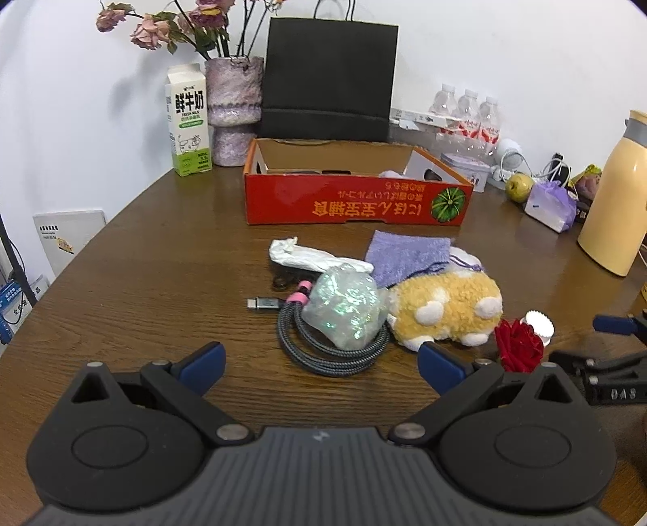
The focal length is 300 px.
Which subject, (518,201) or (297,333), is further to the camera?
(518,201)

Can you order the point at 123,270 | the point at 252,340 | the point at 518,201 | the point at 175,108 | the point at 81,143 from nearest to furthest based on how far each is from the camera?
the point at 252,340
the point at 123,270
the point at 175,108
the point at 518,201
the point at 81,143

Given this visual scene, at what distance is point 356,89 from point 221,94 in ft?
0.871

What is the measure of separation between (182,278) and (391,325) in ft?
0.706

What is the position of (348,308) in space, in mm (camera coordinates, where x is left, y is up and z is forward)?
(-18, -26, 205)

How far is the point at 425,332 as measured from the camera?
0.716ft

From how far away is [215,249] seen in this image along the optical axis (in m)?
0.341

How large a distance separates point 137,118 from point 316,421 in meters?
0.822

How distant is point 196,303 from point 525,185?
2.174ft

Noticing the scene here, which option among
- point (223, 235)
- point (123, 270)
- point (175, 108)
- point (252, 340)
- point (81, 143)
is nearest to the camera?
point (252, 340)

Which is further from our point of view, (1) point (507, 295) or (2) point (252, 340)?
(1) point (507, 295)

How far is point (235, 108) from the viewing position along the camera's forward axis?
519mm

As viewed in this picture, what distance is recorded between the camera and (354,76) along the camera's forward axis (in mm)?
494

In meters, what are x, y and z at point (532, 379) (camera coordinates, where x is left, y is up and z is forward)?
(-0.066, -0.034, 0.073)

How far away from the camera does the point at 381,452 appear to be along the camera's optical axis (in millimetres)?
52

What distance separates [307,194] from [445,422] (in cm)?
34.0

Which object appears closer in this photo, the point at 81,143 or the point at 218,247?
the point at 218,247

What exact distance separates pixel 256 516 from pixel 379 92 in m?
0.621

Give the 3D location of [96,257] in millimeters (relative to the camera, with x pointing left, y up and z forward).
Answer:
(294, 15, 313)

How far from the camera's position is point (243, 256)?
332 mm

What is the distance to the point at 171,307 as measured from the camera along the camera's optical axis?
10.14 inches

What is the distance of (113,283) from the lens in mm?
276

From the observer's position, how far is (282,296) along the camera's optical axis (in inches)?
11.08
